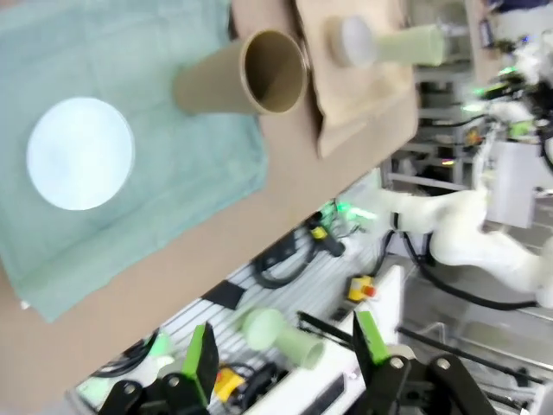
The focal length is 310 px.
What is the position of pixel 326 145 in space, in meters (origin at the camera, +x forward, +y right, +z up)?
(0.645, 0.113, 0.144)

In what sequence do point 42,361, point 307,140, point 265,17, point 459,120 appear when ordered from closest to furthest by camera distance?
point 42,361
point 265,17
point 307,140
point 459,120

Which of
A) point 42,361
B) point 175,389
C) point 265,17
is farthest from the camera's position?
point 265,17

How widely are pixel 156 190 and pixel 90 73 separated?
17.8 centimetres

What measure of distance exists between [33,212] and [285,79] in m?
0.33

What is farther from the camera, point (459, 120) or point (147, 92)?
point (459, 120)

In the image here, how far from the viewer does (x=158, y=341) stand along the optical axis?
0.63 metres

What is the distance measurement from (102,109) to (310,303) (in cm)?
90.7

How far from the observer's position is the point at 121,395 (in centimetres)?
9.0

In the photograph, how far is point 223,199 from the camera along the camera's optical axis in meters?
0.49

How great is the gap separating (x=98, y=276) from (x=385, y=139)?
0.82 metres

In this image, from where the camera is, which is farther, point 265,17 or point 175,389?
point 265,17

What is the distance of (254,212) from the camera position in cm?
55.9

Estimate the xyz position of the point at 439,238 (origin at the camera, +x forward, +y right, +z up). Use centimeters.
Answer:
(73.4, 43.2, -6.2)

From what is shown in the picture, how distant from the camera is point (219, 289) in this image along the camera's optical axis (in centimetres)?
71.6

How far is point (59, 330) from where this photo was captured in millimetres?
335

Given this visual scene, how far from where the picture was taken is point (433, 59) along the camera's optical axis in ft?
1.74

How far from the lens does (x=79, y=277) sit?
13.67 inches

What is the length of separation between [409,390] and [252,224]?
487 millimetres

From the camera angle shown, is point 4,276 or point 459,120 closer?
point 4,276

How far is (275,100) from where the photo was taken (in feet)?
1.11

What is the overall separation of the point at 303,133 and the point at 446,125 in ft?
6.45

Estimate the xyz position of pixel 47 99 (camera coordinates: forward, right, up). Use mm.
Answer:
(269, -251, 127)
